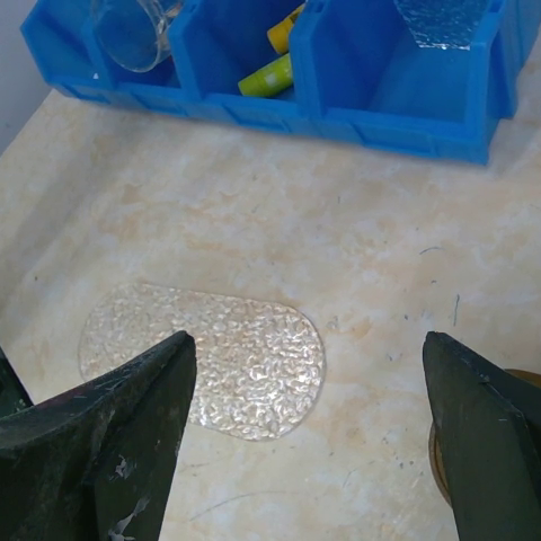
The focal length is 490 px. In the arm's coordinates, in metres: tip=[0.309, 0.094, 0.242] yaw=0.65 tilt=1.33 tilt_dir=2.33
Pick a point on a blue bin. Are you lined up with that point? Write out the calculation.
Blue bin: pixel (389, 95)
Where the gripper would land if it went straight down: (446, 433)
Offset right in the picture ≈ -0.018 m
Offset up in the picture ≈ 0.307 m
Picture right, in the arm's axes = (cos(yaw), sin(yaw)) = (cos(0.65), sin(0.65)) = (0.796, 0.605)
Picture up, in the arm's axes = (-sin(yaw), cos(yaw)) = (-0.605, 0.796)
Move = offset right × picture right + offset up × picture up = -0.018 × (0.796, 0.605) + 0.307 × (-0.605, 0.796) = (-0.200, 0.233) m
Goal = tip + move = (0.309, 0.094) + (-0.200, 0.233) = (0.109, 0.327) m
Distance to move = √((-0.200)² + 0.233²) = 0.307 m
Lined up (within 0.02 m)? 0.307 ≥ 0.02, so no
